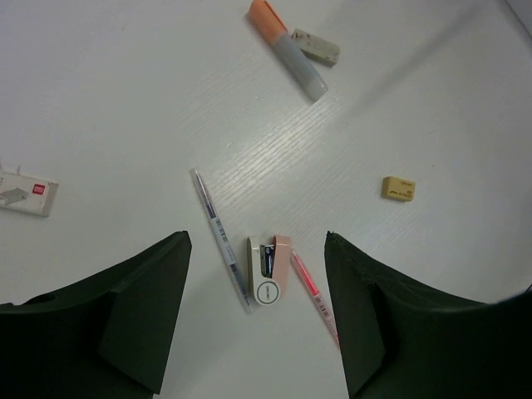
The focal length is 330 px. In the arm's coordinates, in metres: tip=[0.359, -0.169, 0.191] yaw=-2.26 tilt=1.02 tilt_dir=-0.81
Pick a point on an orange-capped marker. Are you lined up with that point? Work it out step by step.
Orange-capped marker: at (287, 48)
Going straight down, the gripper lands at: (228, 243)
Offset right in the picture ≈ 0.057 m
Offset up in the picture ≈ 0.198 m
Picture right, in the arm's axes = (cos(yaw), sin(yaw)) = (cos(-2.26), sin(-2.26)) = (-0.636, -0.772)
Picture up, in the arm's axes = (-sin(yaw), cos(yaw)) = (0.772, -0.636)
Move = offset right × picture right + offset up × picture up = 0.057 × (-0.636, -0.772) + 0.198 × (0.772, -0.636) = (0.117, -0.170) m
New position = tip + move = (0.359, -0.169) + (0.117, -0.170) = (0.476, -0.339) m
Length of the move = √(0.117² + (-0.170)²) = 0.206 m
Lined up (within 0.02 m)? 0.206 ≥ 0.02, so no
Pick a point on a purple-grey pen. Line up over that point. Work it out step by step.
Purple-grey pen: at (219, 237)
Going straight down, the gripper lands at: (228, 243)
Offset right in the picture ≈ -0.009 m
Offset up in the picture ≈ 0.007 m
Picture right, in the arm's axes = (cos(yaw), sin(yaw)) = (cos(-2.26), sin(-2.26)) = (-0.636, -0.772)
Picture up, in the arm's axes = (-sin(yaw), cos(yaw)) = (0.772, -0.636)
Move = offset right × picture right + offset up × picture up = -0.009 × (-0.636, -0.772) + 0.007 × (0.772, -0.636) = (0.011, 0.002) m
New position = tip + move = (0.359, -0.169) + (0.011, 0.002) = (0.370, -0.167) m
Length of the move = √(0.011² + 0.002²) = 0.011 m
Lined up before moving (within 0.02 m)? 0.011 < 0.02, so yes
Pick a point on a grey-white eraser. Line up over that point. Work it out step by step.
Grey-white eraser: at (317, 46)
Going straight down, the gripper lands at: (228, 243)
Offset right in the picture ≈ 0.092 m
Offset up in the picture ≈ 0.208 m
Picture right, in the arm's axes = (cos(yaw), sin(yaw)) = (cos(-2.26), sin(-2.26)) = (-0.636, -0.772)
Picture up, in the arm's axes = (-sin(yaw), cos(yaw)) = (0.772, -0.636)
Move = offset right × picture right + offset up × picture up = 0.092 × (-0.636, -0.772) + 0.208 × (0.772, -0.636) = (0.102, -0.203) m
New position = tip + move = (0.359, -0.169) + (0.102, -0.203) = (0.461, -0.372) m
Length of the move = √(0.102² + (-0.203)²) = 0.227 m
Lined up before moving (within 0.02 m)? 0.227 ≥ 0.02, so no
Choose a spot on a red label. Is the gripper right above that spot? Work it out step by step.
Red label: at (39, 189)
Going straight down, the gripper lands at: (228, 243)
Offset right in the picture ≈ -0.164 m
Offset up in the picture ≈ 0.046 m
Picture right, in the arm's axes = (cos(yaw), sin(yaw)) = (cos(-2.26), sin(-2.26)) = (-0.636, -0.772)
Picture up, in the arm's axes = (-sin(yaw), cos(yaw)) = (0.772, -0.636)
Move = offset right × picture right + offset up × picture up = -0.164 × (-0.636, -0.772) + 0.046 × (0.772, -0.636) = (0.140, 0.097) m
New position = tip + move = (0.359, -0.169) + (0.140, 0.097) = (0.499, -0.072) m
Length of the move = √(0.140² + 0.097²) = 0.170 m
Lined up (within 0.02 m)? 0.170 ≥ 0.02, so no
